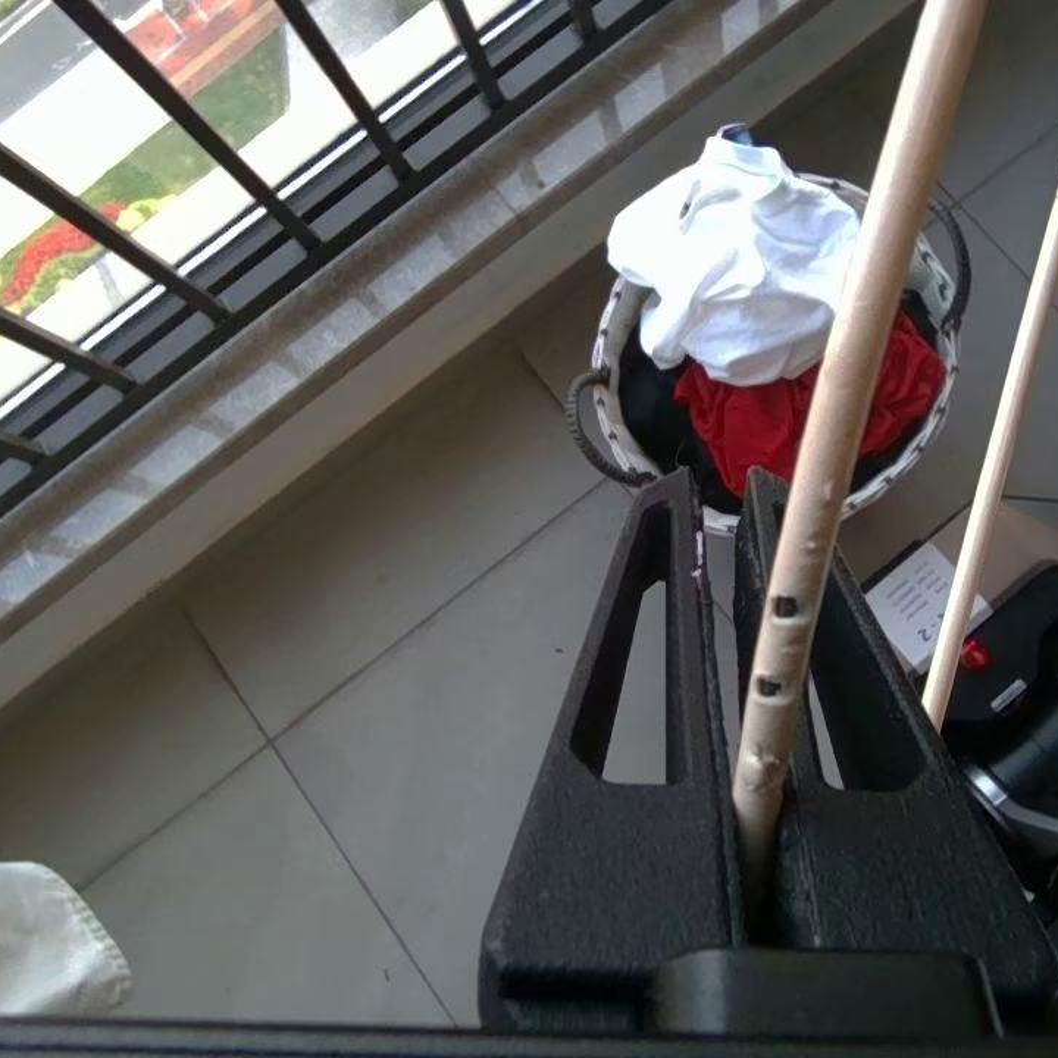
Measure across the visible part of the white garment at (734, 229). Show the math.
Actual size ≈ 21.4 cm
Opposite edges: (698, 360), (757, 147)
Apparent size = √((757 − 698)² + (360 − 147)²) = 221 px
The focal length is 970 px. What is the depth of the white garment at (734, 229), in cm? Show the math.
Distance = focal length × actual size / apparent size = 970 × 21.4 / 221 = 93.9 cm
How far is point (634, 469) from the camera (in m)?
0.953
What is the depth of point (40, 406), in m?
1.039
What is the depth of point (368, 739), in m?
1.290
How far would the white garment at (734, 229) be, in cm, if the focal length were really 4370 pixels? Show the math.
Distance = focal length × actual size / apparent size = 4370 × 21.4 / 221 = 423.2 cm
